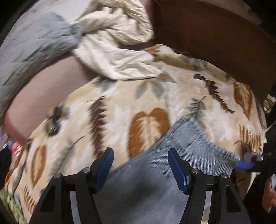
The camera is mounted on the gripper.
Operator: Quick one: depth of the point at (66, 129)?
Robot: approximately 10 in
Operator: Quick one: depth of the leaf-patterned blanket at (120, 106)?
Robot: approximately 11 in
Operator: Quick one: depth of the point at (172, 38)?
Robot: approximately 16 in
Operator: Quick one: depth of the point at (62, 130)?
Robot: approximately 10 in
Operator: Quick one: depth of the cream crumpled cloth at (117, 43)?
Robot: approximately 14 in
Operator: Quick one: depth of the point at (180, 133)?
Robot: approximately 8 in
